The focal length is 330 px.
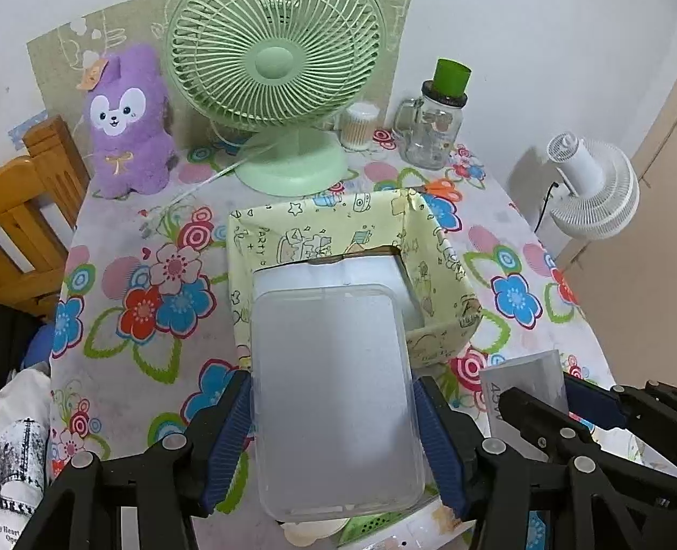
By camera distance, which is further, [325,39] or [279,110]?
[279,110]

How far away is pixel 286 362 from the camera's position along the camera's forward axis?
0.11 meters

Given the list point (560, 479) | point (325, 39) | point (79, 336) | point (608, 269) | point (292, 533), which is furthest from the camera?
point (608, 269)

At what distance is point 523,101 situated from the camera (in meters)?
0.61

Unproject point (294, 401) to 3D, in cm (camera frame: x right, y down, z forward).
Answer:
(-1.5, 4.3, 10.6)

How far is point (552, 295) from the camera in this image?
0.41 meters

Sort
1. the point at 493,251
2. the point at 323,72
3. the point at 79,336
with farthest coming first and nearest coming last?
1. the point at 493,251
2. the point at 79,336
3. the point at 323,72

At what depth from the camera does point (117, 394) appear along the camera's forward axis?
26.8 cm

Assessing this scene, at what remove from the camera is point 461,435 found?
3.13 inches

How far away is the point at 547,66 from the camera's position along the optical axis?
1.747 feet

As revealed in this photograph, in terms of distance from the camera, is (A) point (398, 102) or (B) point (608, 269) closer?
(A) point (398, 102)

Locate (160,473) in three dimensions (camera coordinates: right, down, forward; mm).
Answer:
(-42, 47, 59)

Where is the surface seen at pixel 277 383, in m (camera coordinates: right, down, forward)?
(-0.021, 0.038, 0.108)

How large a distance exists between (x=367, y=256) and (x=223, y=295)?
17.3cm

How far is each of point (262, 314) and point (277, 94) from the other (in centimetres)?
25.8

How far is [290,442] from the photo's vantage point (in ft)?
0.33

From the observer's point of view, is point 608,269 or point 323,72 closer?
point 323,72

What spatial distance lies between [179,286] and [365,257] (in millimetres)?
221

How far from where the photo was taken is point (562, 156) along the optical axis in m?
0.59

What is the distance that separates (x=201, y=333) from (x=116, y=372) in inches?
4.24

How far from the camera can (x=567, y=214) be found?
683mm

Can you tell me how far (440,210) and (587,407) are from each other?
38.6 cm

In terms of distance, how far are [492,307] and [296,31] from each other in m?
0.37
